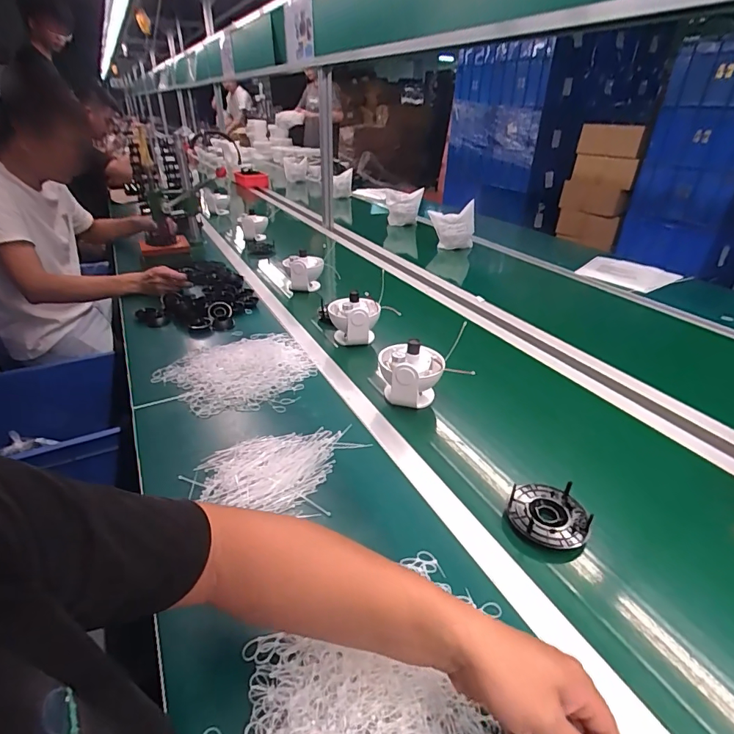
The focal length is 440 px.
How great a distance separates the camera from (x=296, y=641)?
43.4 cm

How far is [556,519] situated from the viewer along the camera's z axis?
0.561 m

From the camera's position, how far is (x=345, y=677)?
38.8 cm

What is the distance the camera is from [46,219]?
1.200 meters

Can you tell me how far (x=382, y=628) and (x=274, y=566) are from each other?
3.91 inches

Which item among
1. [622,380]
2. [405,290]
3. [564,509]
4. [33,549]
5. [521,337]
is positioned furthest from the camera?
[405,290]

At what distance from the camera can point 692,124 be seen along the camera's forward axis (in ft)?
6.640

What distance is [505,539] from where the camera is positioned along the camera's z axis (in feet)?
1.913

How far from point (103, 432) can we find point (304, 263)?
0.635 meters

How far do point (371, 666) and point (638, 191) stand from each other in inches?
100.41

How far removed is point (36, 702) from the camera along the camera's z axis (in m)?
0.218

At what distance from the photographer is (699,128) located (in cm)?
201.0

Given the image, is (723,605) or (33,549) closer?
(33,549)

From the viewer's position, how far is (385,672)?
388mm

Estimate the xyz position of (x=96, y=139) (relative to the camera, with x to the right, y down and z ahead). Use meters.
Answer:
(-1.388, -1.169, 2.268)

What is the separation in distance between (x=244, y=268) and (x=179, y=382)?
0.730 metres

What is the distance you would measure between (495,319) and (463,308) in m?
0.105

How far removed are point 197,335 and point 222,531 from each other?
71.8 centimetres

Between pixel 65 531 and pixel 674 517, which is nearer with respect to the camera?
pixel 65 531

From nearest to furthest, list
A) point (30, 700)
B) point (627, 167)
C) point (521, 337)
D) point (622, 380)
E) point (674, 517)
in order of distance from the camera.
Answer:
point (30, 700) → point (674, 517) → point (622, 380) → point (521, 337) → point (627, 167)

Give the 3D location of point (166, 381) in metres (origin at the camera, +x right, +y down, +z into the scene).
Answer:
(-0.383, 0.027, 0.844)

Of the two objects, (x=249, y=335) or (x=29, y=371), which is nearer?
(x=249, y=335)

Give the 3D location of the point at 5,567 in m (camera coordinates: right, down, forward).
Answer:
(-0.182, 0.101, 0.223)
